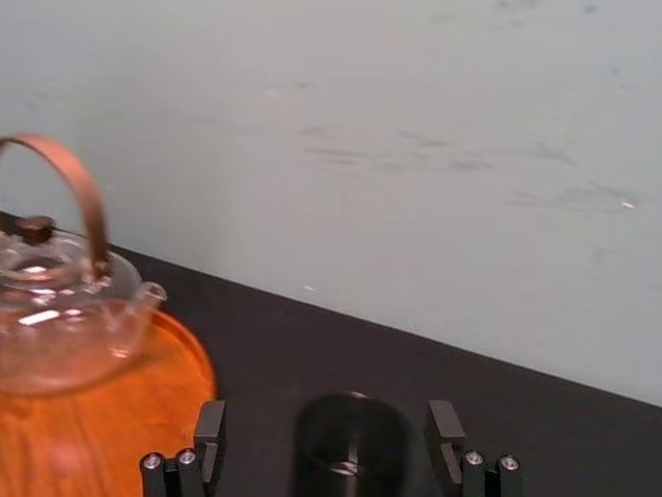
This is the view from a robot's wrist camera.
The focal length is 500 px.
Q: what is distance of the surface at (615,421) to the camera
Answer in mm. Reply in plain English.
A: The depth of the surface at (615,421) is 384 mm.
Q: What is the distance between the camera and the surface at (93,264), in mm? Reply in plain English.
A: The distance from the camera to the surface at (93,264) is 352 mm.
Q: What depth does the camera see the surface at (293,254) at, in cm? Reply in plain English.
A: The camera is separated from the surface at (293,254) by 53.3 cm.
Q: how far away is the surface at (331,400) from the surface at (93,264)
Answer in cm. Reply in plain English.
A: The surface at (93,264) and the surface at (331,400) sit about 19.7 cm from each other.
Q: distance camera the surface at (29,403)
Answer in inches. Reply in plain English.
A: The camera is separated from the surface at (29,403) by 14.2 in.
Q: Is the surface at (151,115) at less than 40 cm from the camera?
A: No
